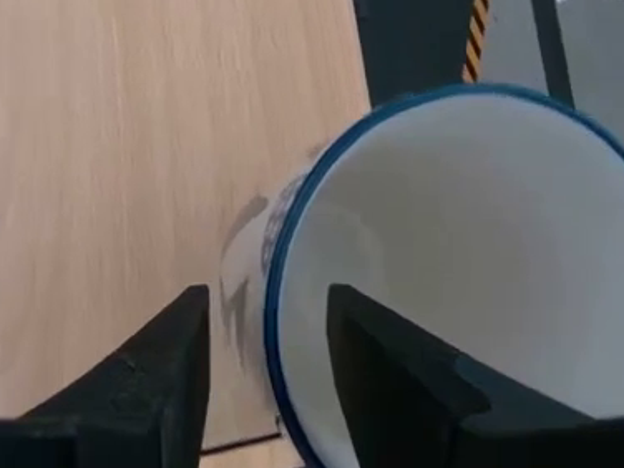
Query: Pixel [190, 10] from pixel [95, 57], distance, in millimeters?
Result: 39 millimeters
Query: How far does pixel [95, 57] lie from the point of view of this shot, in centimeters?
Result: 17.9 centimeters
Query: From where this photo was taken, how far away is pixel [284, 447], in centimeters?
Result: 20.6 centimeters
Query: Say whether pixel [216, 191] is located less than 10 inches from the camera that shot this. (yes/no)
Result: yes
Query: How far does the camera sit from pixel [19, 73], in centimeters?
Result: 17.0 centimeters
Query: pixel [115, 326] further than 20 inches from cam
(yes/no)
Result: no
